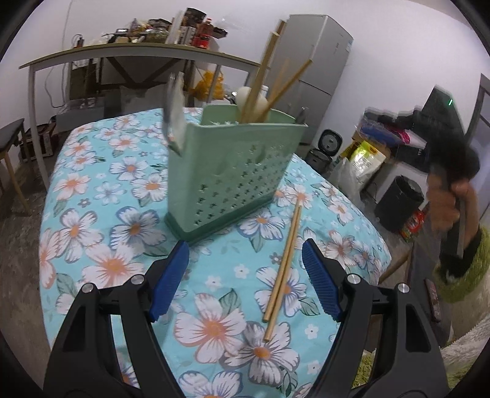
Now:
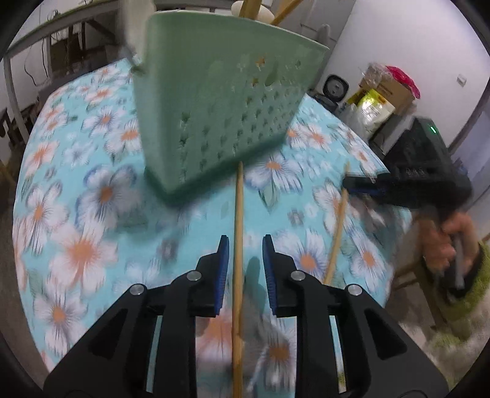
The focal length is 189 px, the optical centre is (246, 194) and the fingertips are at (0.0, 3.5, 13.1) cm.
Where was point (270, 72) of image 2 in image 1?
[260, 153]
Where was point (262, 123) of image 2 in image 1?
[254, 188]
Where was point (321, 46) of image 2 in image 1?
[301, 127]
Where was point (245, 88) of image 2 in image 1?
[241, 166]
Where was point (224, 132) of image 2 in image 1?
[226, 195]
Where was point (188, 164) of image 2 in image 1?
[201, 216]
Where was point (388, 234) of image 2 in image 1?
[359, 271]
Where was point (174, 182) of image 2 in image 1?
[190, 227]
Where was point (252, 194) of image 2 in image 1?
[244, 239]
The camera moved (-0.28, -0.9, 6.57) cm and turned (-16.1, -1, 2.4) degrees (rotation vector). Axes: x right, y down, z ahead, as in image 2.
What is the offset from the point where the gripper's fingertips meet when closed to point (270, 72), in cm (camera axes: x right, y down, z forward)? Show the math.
Same point in image 1: (260, 153)
Lens distortion: too large to triangulate
Estimated depth: about 11.9 cm
Right of the camera: about 1.9 cm
Down from the camera: about -9.2 cm
Offset = (right, down, depth) - fingertips = (1.9, -9.2, 11.9) - (0.0, 3.5, 13.1) = (1.9, -12.7, -1.2) cm
Between the fingers? no
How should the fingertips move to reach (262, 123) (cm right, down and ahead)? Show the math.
Same point in image 1: (254, 188)
Lens distortion: small
With the camera's turn undone = (254, 188) rotated by (16.1, 1, -2.4) degrees = (256, 132)
Disparity in y = 132 - 123 = 9 px, too small to triangulate
Estimated depth: about 17.7 cm
Right of the camera: about 1.7 cm
Down from the camera: about -7.0 cm
Offset = (right, down, depth) - fingertips = (1.7, -7.0, 17.7) - (0.0, 3.5, 13.1) = (1.7, -10.5, 4.6) cm
Between the fingers? no
